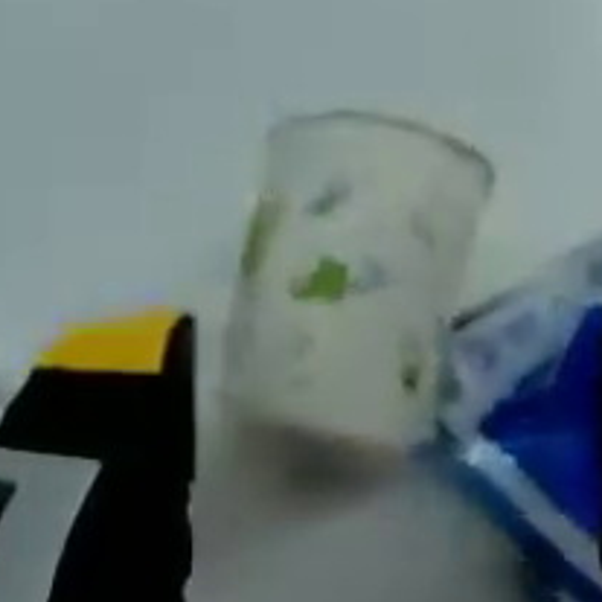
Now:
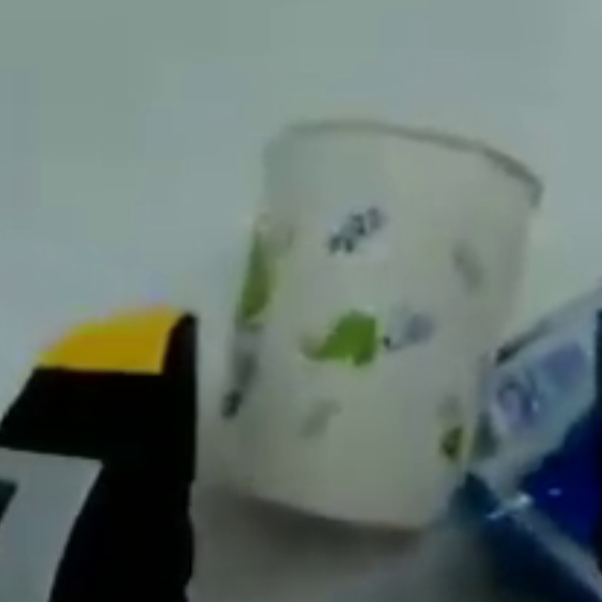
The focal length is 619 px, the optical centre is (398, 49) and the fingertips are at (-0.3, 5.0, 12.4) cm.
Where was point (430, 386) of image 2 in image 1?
[393, 325]
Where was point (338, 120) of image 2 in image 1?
[327, 111]
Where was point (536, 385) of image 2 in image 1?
[497, 346]
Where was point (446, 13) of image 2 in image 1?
[435, 33]
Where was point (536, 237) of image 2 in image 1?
[487, 214]
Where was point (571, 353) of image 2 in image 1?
[527, 318]
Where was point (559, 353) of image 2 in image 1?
[518, 319]
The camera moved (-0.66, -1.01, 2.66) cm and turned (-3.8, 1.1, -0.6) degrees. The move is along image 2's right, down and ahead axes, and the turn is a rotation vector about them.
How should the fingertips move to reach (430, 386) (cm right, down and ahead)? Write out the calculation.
Match in image 1: (393, 325)
Lens distortion: too large to triangulate
Depth ≈ 9.3 cm
Right of the camera ≈ 0.5 cm
Down from the camera ≈ 5.7 cm
Offset = (right, down, depth) − fingertips = (0.5, 5.7, 9.3) − (-0.3, 5.0, 12.4) = (0.8, 0.7, -3.1) cm
Between the fingers? maybe
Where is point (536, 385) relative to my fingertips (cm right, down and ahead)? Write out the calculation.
Match in image 1: (497, 346)
Lens distortion: too large to triangulate
Depth ≈ 13.1 cm
Right of the camera ≈ 3.3 cm
Down from the camera ≈ 8.1 cm
Offset = (right, down, depth) − fingertips = (3.3, 8.1, 13.1) − (-0.3, 5.0, 12.4) = (3.6, 3.1, 0.7) cm
Between the fingers? no
